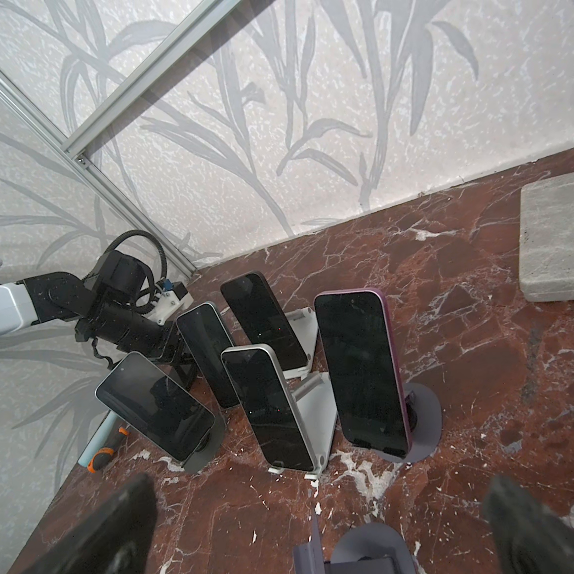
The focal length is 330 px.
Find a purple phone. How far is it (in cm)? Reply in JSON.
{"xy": [352, 315], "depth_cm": 28.6}
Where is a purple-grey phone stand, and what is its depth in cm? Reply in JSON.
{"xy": [373, 562], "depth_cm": 27.4}
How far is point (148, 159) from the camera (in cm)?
76.6
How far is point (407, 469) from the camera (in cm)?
33.1
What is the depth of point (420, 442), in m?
0.338
